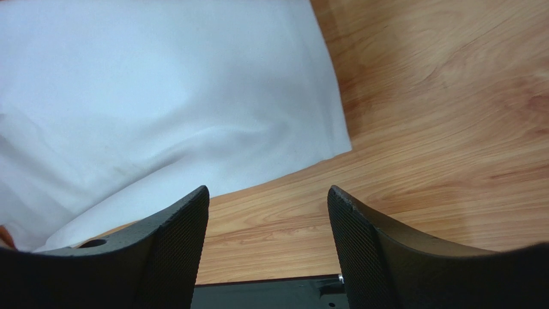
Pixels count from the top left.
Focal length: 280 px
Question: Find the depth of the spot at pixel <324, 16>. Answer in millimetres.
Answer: 161 millimetres

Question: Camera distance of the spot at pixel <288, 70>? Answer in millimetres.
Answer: 181 millimetres

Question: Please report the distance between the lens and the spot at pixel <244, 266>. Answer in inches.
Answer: 11.6 inches

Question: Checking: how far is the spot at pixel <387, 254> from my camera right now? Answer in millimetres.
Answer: 71 millimetres

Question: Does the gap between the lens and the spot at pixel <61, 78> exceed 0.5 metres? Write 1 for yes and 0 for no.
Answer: 0

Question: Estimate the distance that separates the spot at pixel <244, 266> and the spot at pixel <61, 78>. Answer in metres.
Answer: 0.250 metres

